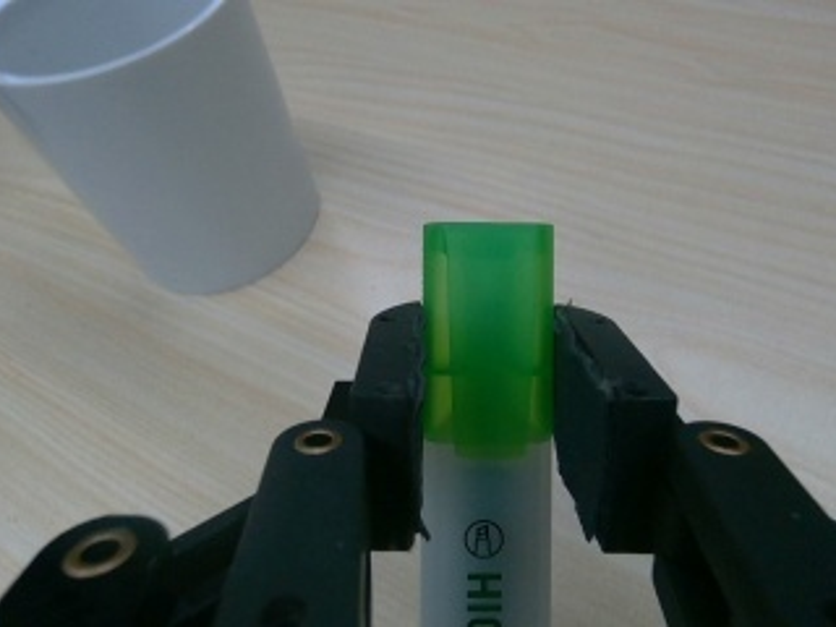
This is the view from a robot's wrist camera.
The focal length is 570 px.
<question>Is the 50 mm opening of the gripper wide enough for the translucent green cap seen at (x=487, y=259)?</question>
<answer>Yep</answer>
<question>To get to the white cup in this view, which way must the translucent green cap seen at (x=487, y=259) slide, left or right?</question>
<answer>left</answer>
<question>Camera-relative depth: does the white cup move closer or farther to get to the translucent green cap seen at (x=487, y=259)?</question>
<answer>closer</answer>
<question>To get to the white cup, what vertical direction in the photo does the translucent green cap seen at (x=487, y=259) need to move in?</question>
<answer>up</answer>
